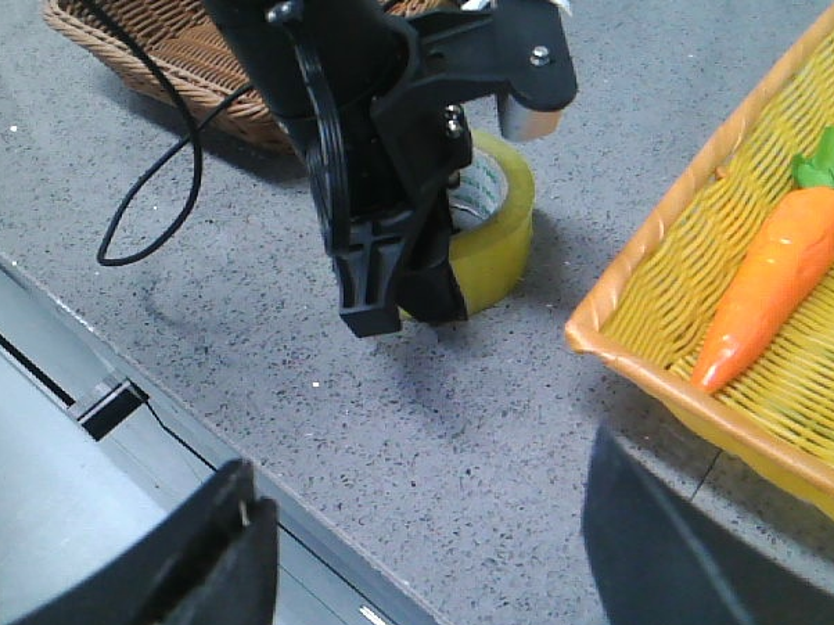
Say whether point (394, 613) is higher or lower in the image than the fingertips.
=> Lower
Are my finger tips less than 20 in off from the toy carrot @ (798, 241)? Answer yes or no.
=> Yes
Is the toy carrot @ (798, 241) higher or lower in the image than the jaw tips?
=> Higher
